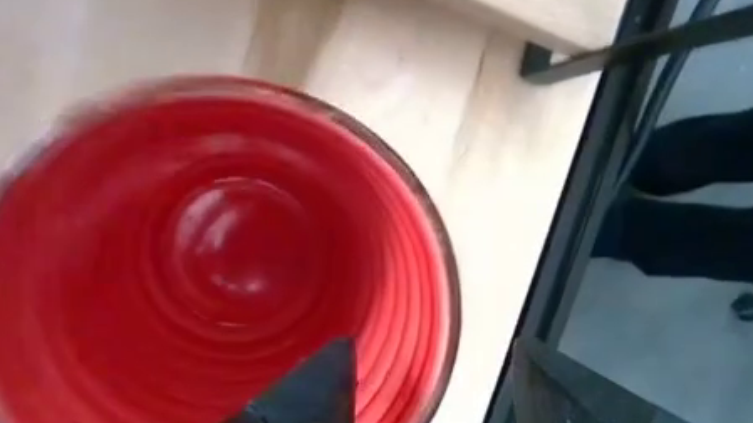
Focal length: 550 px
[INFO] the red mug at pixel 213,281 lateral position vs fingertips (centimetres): left 7.0
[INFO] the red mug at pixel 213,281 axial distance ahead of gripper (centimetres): 7.2
